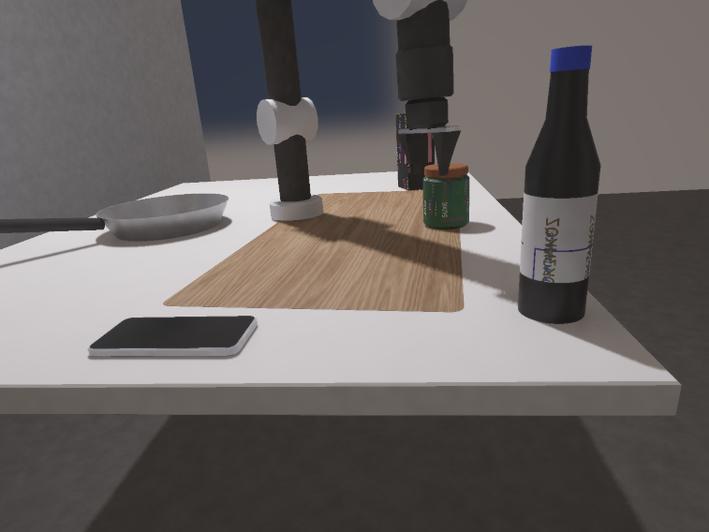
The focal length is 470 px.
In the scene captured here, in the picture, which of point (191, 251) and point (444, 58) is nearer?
point (444, 58)

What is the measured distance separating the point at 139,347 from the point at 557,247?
0.378 metres

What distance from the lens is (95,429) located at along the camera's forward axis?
174.1 centimetres

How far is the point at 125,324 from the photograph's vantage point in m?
0.465

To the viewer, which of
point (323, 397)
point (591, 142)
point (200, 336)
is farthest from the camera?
point (200, 336)

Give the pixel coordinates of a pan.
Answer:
(131, 211)

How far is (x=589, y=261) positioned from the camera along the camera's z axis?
0.414 meters

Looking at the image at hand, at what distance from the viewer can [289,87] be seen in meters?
0.830

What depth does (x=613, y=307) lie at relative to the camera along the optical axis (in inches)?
95.58

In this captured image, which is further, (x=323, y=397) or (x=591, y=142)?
(x=591, y=142)

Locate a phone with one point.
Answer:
[175,336]

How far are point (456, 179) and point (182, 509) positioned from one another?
4.086ft

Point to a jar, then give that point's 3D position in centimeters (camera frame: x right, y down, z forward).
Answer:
(446, 197), at (14.5, -10.8, 73.5)

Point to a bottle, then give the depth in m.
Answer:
(560,198), 0.388 m

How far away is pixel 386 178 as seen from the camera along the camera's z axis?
133.4 cm

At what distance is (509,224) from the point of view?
2.511 feet

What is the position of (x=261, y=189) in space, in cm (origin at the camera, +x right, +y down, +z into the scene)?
(-25.7, -21.1, 129.1)

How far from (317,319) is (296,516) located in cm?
107.0

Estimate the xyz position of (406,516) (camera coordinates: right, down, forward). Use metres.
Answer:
(0.142, 0.692, 1.280)

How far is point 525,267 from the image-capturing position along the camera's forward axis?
0.429m

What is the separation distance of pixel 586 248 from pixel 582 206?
4.0 centimetres
